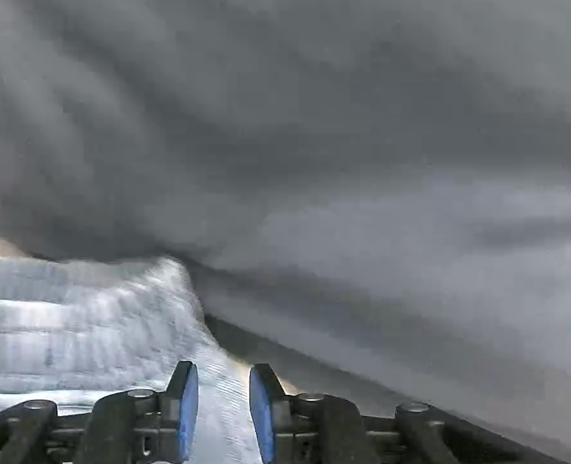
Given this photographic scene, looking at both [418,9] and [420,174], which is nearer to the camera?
[418,9]

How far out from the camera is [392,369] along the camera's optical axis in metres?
0.190

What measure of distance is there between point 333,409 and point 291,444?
0.037 ft

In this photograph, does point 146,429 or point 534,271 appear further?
point 534,271

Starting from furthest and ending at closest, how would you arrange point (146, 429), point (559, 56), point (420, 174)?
point (420, 174), point (559, 56), point (146, 429)

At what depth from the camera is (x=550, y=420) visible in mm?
179

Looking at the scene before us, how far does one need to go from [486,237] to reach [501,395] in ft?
0.251

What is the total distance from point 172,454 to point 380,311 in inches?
4.28

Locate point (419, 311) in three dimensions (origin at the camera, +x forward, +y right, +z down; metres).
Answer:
(0.173, 0.051, 0.029)

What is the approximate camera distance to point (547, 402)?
17.6cm

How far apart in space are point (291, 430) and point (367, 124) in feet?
0.307

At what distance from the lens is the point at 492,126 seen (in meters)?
0.124

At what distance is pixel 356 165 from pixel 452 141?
3.4 cm

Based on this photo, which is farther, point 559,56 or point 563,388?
point 563,388

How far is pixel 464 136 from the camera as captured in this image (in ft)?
0.420

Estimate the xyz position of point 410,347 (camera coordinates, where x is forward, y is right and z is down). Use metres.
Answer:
(0.182, 0.050, 0.045)

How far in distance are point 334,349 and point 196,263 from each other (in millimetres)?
67

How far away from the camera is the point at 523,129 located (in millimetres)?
122

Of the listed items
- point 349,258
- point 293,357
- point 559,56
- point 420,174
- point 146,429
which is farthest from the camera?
point 293,357

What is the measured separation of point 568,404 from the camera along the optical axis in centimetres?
17.5

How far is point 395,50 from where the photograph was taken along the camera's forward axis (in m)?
0.128

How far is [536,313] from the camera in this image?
0.161 m

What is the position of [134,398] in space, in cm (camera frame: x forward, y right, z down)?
(8.9, -3.0, 3.4)
